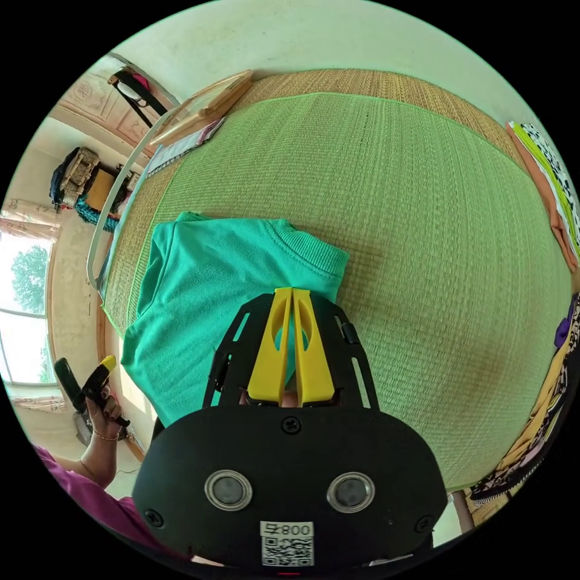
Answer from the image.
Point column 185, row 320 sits 22.3 centimeters from the camera.
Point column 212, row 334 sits 21.0 centimeters from the camera.
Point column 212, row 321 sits 21.2 centimeters from the camera.
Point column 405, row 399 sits 15.8 centimeters from the camera.
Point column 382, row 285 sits 18.3 centimeters from the camera.
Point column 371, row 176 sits 19.4 centimeters from the camera.
